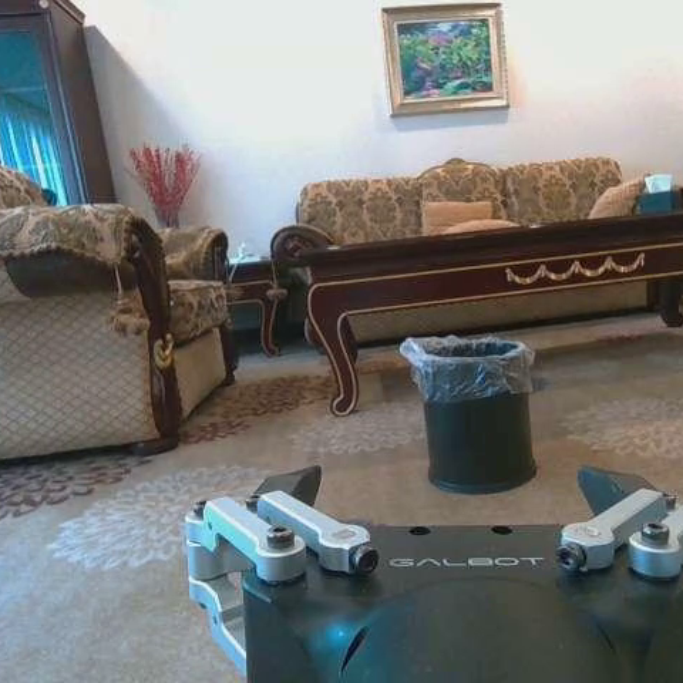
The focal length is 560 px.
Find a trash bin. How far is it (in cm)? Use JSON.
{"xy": [471, 380], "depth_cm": 104.8}
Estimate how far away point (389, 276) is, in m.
1.684
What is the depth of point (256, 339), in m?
3.497
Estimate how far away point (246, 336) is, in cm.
347.9
